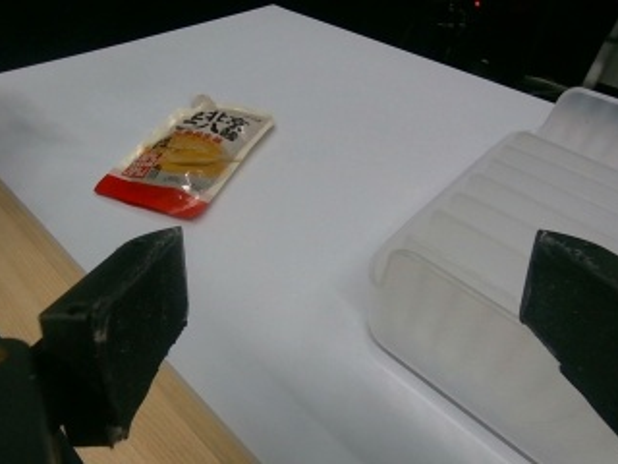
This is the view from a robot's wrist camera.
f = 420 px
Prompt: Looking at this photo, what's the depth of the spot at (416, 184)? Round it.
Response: The range from the camera to the spot at (416, 184) is 14 inches.

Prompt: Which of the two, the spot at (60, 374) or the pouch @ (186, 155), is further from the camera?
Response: From the camera's viewpoint, the farther of the spot at (60, 374) and the pouch @ (186, 155) is the pouch @ (186, 155).

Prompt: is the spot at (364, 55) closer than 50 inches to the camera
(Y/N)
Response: Y

